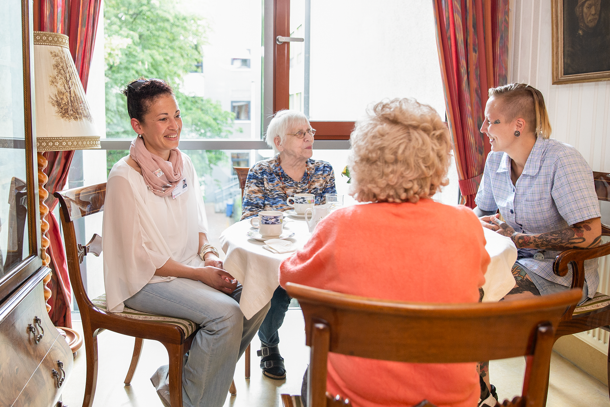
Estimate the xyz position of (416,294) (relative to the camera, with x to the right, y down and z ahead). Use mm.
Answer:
(221, 179, 982)

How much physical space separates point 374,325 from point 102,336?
253cm

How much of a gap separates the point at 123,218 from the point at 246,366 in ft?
3.30

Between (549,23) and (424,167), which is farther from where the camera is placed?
(549,23)

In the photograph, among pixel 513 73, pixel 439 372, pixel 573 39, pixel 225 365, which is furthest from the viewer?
pixel 513 73

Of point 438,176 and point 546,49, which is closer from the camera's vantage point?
point 438,176

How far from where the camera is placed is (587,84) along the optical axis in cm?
252

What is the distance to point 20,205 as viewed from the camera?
174 cm

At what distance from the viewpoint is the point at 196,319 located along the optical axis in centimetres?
187

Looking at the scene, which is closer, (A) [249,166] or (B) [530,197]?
(B) [530,197]

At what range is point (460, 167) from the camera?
3.14 m

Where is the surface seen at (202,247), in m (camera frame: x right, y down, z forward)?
(-0.46, 0.20, 2.25)

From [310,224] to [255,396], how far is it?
36.9 inches

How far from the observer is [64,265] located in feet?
9.24

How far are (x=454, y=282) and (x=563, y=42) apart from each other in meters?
2.20

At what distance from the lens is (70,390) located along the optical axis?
2344mm

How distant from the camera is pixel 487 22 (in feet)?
10.2

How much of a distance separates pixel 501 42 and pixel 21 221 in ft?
9.26

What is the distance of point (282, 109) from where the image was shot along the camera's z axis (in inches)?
124

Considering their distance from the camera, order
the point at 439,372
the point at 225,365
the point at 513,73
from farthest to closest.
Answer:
the point at 513,73 → the point at 225,365 → the point at 439,372

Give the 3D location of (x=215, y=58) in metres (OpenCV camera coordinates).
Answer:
(-0.57, -0.93, 3.24)

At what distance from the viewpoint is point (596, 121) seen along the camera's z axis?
245cm

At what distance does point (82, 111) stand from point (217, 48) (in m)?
1.13
